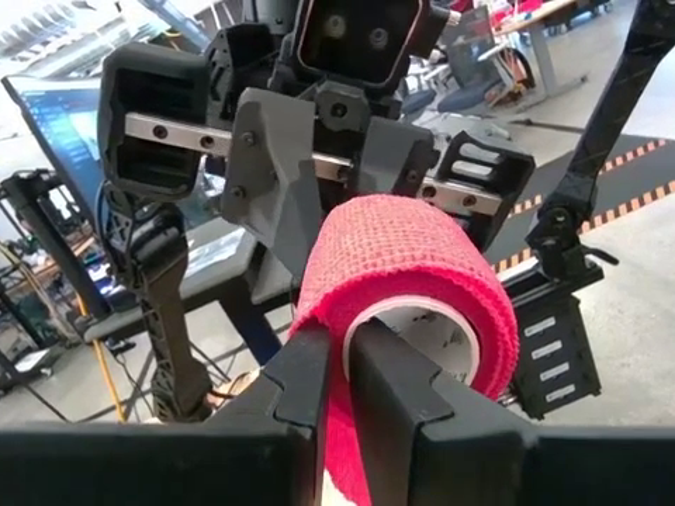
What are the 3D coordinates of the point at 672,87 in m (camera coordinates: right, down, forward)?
(2.480, -1.227, 3.585)

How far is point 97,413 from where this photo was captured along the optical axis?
2.769 meters

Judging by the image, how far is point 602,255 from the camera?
2.301 feet

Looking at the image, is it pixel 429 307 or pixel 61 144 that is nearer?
pixel 429 307

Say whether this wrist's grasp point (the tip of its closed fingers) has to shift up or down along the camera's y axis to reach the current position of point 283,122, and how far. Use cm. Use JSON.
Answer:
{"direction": "up", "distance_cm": 7.1}

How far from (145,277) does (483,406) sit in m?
0.469

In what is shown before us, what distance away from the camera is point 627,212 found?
2410mm

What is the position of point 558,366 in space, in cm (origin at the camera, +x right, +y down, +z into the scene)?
(33.2, 17.1, 71.0)

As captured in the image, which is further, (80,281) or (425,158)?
(80,281)

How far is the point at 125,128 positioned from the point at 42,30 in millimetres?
4997

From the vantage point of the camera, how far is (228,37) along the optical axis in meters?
0.244

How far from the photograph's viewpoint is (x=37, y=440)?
3.2 centimetres

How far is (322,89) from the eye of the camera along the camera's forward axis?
19.7cm

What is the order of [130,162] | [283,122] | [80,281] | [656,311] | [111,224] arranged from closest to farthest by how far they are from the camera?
1. [283,122]
2. [130,162]
3. [111,224]
4. [80,281]
5. [656,311]

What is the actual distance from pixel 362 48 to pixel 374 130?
38mm

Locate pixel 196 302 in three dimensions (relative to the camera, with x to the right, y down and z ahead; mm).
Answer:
(-324, 114, 1017)

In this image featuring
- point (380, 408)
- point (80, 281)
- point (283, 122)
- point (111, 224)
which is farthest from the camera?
point (80, 281)

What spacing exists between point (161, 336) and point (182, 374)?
0.298 ft

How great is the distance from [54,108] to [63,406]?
288.6cm

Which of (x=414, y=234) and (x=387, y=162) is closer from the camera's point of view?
(x=414, y=234)

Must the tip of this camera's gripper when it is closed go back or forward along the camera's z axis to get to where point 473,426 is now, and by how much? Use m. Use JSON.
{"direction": "back", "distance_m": 0.052}

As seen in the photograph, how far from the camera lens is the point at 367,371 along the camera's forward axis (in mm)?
84

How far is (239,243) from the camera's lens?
115.6 cm

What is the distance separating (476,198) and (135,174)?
158 millimetres

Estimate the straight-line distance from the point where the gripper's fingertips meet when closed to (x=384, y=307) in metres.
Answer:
0.014

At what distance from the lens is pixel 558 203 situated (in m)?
0.627

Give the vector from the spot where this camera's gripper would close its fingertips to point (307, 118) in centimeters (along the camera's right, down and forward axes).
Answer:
(-1.3, -7.3, 7.1)
